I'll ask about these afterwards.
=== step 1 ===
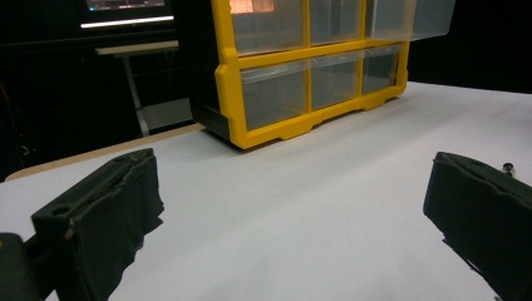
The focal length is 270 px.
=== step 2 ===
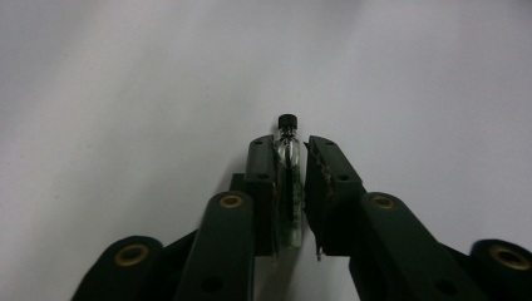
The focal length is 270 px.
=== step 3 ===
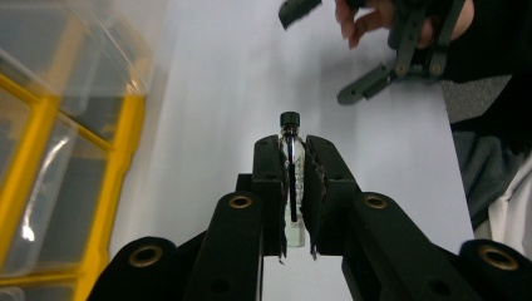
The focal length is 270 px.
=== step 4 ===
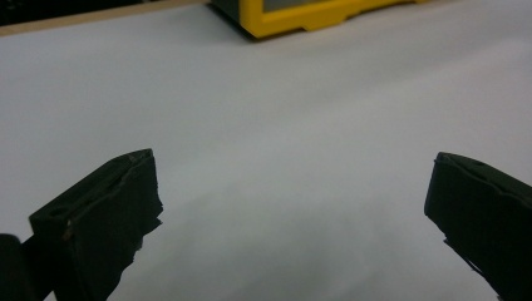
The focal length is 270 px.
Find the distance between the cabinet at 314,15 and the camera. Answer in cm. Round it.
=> 30 centimeters.
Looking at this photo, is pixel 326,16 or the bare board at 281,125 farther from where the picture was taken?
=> Pixel 326,16.
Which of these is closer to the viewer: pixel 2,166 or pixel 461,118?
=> Pixel 2,166.
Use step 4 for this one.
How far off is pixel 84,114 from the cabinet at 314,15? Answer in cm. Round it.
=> 25 centimeters.
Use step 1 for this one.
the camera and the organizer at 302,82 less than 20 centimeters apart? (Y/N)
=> N.
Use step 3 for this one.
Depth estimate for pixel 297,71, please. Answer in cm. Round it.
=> 34 centimeters.
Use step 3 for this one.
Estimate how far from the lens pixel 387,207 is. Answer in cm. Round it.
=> 7 centimeters.
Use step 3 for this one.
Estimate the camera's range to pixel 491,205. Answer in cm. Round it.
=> 31 centimeters.
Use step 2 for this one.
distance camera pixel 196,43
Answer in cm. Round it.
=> 13 centimeters.
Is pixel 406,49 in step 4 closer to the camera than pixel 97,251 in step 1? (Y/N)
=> N.
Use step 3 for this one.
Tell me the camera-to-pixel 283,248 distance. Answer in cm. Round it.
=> 8 centimeters.
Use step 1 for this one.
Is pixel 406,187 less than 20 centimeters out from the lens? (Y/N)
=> N.
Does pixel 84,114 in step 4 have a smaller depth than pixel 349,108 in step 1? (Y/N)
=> Y.
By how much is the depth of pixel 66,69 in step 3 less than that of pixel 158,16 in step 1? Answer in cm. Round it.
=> 121 centimeters.
